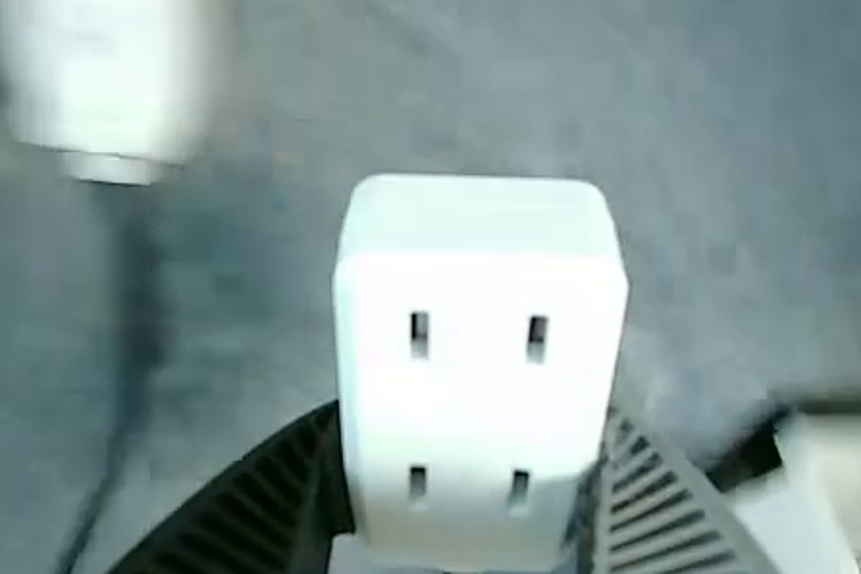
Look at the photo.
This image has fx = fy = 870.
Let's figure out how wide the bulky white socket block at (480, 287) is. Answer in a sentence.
I'd say 33 millimeters.

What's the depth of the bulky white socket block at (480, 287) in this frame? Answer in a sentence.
The camera is 99 millimeters from the bulky white socket block at (480, 287).

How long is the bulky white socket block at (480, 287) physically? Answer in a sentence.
My estimate is 56 millimeters.

